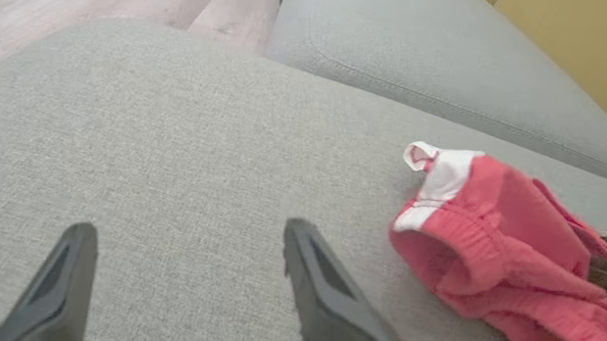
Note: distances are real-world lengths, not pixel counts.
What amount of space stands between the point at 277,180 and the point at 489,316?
5.33 inches

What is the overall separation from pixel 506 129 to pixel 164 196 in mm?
584

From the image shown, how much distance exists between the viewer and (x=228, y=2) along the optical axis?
191.7 cm

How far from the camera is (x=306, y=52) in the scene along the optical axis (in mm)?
720

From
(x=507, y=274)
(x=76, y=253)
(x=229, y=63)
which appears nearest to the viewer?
(x=76, y=253)

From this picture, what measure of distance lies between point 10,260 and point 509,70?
31.73 inches

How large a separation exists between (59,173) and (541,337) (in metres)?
0.256

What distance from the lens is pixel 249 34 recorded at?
1.694 meters

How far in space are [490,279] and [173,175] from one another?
0.553 feet

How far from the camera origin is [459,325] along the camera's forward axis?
0.269 metres

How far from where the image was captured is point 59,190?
9.28 inches

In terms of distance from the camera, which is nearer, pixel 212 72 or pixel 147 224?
pixel 147 224

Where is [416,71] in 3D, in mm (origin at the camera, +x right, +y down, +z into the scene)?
(152, -138, 730)

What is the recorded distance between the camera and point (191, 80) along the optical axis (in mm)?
389

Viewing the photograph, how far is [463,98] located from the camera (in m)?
0.727

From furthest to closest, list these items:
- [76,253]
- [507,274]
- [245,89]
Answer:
[245,89] > [507,274] > [76,253]

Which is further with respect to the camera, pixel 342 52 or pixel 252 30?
pixel 252 30

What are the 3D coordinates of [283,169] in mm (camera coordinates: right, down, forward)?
(-13, -1, 323)

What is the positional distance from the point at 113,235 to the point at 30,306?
16.0cm

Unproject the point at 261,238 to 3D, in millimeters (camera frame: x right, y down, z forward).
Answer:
(-23, 37, 263)

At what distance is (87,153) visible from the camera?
0.267 meters

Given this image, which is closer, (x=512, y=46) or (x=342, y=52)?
(x=342, y=52)

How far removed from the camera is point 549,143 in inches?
29.17
